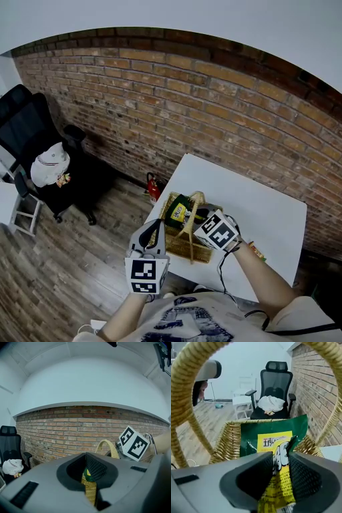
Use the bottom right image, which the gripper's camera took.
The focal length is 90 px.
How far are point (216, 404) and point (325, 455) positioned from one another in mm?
2701

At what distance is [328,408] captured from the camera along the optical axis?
0.461 m

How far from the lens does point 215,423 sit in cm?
183.6

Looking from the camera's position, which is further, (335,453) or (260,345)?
(260,345)

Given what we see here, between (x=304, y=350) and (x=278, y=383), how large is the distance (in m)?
0.618

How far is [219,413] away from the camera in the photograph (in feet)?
7.011

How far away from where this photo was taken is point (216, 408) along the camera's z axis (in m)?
2.357

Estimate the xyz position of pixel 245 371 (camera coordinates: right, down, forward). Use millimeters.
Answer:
(-342, -1402, 1945)

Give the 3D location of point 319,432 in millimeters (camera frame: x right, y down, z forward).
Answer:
(520, 63, 603)

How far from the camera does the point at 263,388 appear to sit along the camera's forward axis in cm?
128.4

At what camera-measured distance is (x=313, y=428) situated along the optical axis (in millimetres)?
712

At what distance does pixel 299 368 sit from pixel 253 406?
3.087ft

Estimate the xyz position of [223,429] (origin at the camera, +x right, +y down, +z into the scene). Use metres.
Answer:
(-0.060, 0.004, 0.163)

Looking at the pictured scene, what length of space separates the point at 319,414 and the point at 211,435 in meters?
1.671

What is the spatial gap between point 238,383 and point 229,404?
67.0cm

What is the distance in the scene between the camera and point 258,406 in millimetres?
1324

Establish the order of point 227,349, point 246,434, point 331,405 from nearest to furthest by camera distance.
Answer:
point 246,434 < point 331,405 < point 227,349

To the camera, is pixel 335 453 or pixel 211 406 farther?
pixel 211 406

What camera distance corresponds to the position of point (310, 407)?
2.519 feet

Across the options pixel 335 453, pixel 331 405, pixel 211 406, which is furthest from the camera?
pixel 211 406

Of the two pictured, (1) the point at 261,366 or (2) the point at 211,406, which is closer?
(1) the point at 261,366

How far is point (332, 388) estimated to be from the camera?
1.292 feet

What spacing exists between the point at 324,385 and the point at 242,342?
2.196 metres
